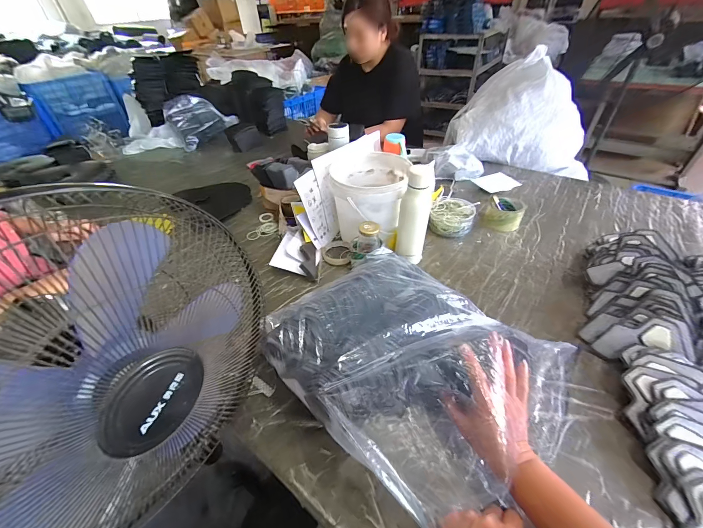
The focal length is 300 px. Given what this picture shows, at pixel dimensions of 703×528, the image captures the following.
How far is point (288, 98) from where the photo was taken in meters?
1.85

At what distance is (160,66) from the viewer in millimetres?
1396

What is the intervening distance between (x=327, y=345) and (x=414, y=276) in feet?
0.84

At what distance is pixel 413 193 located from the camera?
2.026 ft

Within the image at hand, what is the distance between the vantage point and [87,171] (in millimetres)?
1156

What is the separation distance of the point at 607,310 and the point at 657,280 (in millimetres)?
103

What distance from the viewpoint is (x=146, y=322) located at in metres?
0.36

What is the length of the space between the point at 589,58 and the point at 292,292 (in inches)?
102.99

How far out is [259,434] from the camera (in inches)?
18.28

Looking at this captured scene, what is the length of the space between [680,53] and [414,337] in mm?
1983

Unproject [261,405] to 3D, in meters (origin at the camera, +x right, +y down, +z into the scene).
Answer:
(-0.150, 0.237, 0.495)

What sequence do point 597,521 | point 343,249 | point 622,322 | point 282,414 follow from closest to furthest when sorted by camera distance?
point 597,521, point 282,414, point 622,322, point 343,249

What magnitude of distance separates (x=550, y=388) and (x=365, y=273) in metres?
0.37

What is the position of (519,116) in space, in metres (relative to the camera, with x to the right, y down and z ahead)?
(0.568, -0.496, 0.996)

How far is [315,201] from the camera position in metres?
0.76

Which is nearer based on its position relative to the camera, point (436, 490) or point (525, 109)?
point (436, 490)

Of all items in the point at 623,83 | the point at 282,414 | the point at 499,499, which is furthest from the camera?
the point at 623,83

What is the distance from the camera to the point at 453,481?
1.339ft

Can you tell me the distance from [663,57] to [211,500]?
100.69 inches

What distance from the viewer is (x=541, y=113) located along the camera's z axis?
38.25 inches

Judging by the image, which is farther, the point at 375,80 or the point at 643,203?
the point at 375,80

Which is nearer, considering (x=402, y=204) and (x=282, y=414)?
(x=282, y=414)

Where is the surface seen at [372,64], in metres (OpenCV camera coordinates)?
(0.084, -0.813, 1.205)
